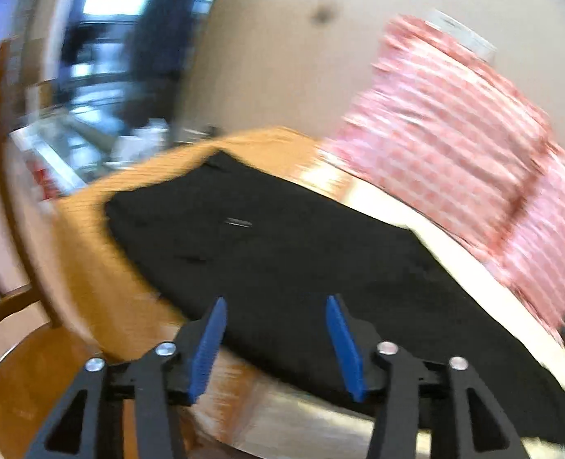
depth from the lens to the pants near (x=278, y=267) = 21.1 cm.
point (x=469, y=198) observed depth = 43.3 cm.
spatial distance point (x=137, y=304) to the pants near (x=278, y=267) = 12.0 cm.
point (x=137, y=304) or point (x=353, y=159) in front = Point (x=137, y=304).
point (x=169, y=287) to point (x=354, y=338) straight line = 12.3 cm.
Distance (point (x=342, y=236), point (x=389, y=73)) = 46.7 cm.
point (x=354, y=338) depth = 8.1 cm.
